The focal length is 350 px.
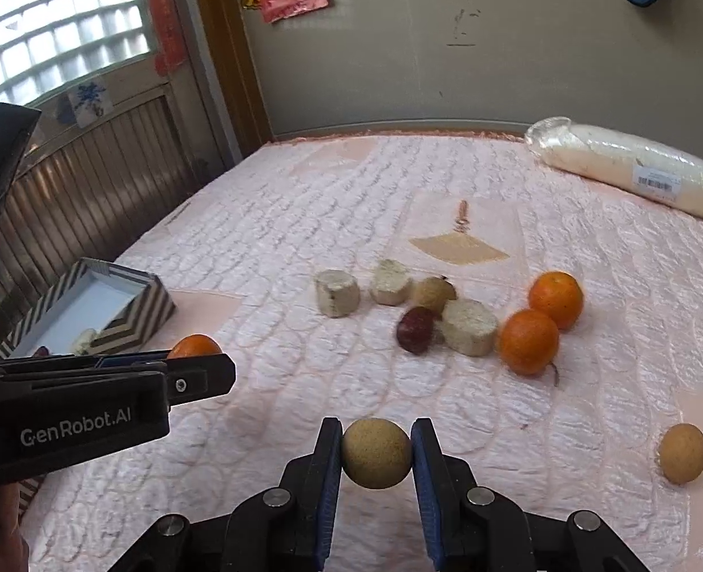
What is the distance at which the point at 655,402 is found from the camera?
0.415ft

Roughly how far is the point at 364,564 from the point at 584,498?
97 mm

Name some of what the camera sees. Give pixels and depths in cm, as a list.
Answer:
- round tan fruit (376, 458): 9.8 cm

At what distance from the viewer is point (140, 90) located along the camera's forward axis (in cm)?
50.4

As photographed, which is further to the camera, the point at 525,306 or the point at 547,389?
the point at 525,306

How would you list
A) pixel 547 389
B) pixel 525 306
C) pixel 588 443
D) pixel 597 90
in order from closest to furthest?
1. pixel 588 443
2. pixel 547 389
3. pixel 525 306
4. pixel 597 90

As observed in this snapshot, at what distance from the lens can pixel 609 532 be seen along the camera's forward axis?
47 millimetres

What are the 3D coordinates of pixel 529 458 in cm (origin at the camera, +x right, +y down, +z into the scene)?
(7.8, 7.3, 12.7)

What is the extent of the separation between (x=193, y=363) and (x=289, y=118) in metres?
0.778

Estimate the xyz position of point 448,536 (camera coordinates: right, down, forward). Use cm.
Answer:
(2.1, 5.3, 5.9)

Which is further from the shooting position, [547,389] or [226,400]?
[226,400]

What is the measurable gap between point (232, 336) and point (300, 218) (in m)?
0.160

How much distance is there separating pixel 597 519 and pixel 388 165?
42.8 cm

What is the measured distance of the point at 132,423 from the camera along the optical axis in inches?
2.92

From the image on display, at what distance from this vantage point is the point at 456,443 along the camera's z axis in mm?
141

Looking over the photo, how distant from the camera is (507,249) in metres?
0.251

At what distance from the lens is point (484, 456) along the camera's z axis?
0.134 metres

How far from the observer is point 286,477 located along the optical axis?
0.270 ft
